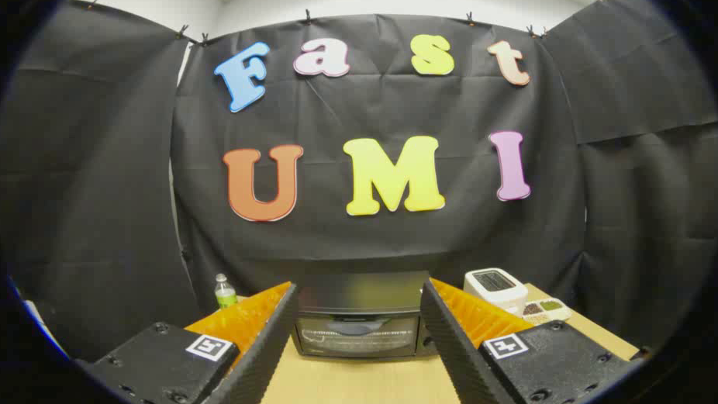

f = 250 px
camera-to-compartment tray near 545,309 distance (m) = 0.554
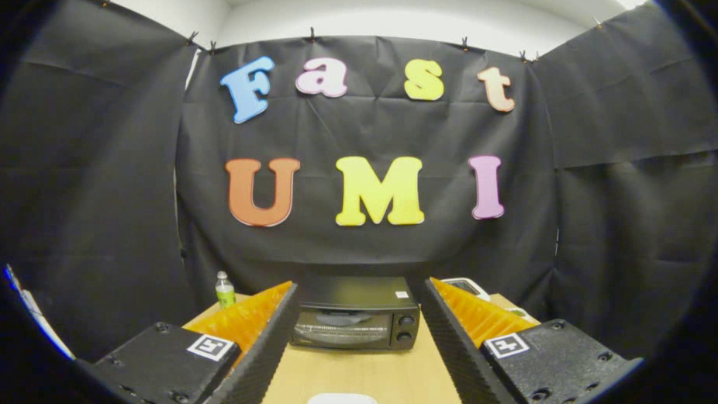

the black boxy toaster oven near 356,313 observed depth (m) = 0.550
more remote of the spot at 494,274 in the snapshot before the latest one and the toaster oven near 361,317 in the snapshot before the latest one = spot at 494,274 in the snapshot before the latest one
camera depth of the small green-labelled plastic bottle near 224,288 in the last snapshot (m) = 0.672
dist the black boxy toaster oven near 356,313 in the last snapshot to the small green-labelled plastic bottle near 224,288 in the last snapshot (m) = 0.430
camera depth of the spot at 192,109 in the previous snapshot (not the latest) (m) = 0.873
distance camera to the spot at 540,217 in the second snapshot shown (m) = 0.991
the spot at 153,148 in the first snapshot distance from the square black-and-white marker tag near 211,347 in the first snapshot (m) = 1.072
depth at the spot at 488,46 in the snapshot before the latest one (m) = 0.896
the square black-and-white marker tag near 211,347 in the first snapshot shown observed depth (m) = 0.063
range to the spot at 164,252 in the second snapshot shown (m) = 0.813
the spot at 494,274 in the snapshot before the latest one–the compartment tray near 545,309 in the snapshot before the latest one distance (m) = 0.246
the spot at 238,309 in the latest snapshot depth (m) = 0.105
